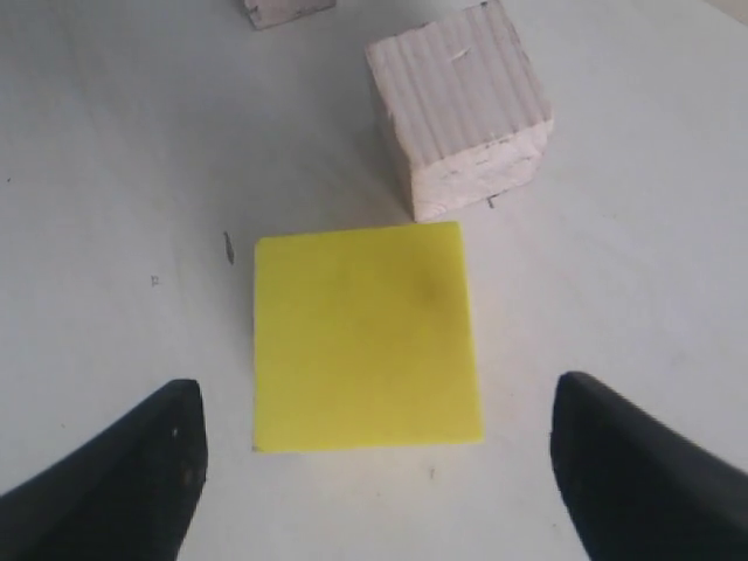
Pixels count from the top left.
In image space, the end effector points at the large pale wood cube @ (461, 104) after moving up.
Laterally, the large pale wood cube @ (461, 104) lies away from the gripper tips by 0.028 m to the right.
For the fingers to line up with the bright yellow cube @ (365, 357), the hand should shift 0.003 m to the left.
The remaining forward travel before the fingers are even with the bright yellow cube @ (365, 357) is 0.034 m.
Moving straight along its axis, the tool tip reaches the level of the large pale wood cube @ (461, 104) after 0.092 m.
